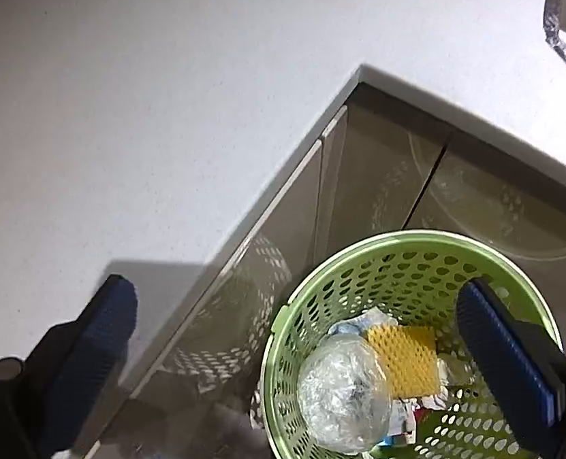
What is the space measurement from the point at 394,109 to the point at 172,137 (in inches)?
6.03

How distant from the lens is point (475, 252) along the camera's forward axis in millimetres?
356

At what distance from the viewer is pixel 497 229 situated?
33.0 centimetres

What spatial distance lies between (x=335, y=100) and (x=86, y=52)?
18.6cm

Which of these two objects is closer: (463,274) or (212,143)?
(212,143)

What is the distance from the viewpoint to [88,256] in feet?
0.661

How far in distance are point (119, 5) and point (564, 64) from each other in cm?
35.2

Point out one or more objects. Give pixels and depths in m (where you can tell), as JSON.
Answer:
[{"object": "yellow mesh sponge", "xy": [405, 358]}, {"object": "white L-shaped counter", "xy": [139, 84], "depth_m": 0.246}, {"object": "clear crumpled plastic bag", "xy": [343, 394]}]

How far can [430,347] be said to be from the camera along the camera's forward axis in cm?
48.7

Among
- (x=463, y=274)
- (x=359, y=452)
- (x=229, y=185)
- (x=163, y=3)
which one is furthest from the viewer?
(x=359, y=452)

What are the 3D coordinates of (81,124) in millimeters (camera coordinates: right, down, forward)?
(-127, -63, 236)

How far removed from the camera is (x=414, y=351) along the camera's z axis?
0.485m

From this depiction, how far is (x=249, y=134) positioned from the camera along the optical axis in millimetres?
227

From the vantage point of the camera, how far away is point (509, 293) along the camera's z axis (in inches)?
13.94

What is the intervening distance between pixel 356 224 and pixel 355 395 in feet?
0.686

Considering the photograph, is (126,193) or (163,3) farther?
(163,3)

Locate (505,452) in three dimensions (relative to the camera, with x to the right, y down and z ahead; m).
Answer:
(0.204, 0.219, 0.315)

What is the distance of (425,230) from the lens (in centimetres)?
36.3
